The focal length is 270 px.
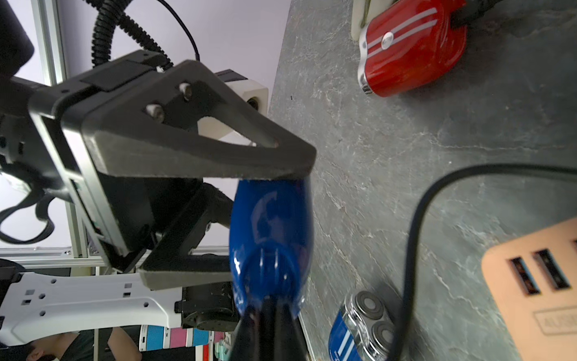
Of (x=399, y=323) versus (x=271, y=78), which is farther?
(x=271, y=78)

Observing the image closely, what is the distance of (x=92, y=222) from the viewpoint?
117mm

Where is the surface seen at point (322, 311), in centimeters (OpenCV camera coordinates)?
(3.6, 13.3, 31.4)

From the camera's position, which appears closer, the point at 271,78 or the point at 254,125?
the point at 254,125

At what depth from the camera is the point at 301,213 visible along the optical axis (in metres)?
0.102

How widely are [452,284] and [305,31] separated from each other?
345mm

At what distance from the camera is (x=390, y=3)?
21.1 cm

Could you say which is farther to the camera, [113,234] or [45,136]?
[113,234]

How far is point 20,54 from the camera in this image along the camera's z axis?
0.122m

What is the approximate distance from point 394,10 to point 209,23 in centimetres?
38.9

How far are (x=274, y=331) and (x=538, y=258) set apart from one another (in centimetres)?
10.1

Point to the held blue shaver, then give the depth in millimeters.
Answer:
[269,234], 94 millimeters

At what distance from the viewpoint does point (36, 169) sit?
121 mm

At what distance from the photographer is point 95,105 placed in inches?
3.26

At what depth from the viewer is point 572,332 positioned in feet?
0.335

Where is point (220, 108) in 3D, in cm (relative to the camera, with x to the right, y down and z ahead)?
(-2.9, -2.9, 11.2)

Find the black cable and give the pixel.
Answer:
(416, 226)

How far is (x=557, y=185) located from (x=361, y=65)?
128 mm

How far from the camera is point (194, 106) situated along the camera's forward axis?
11.2cm
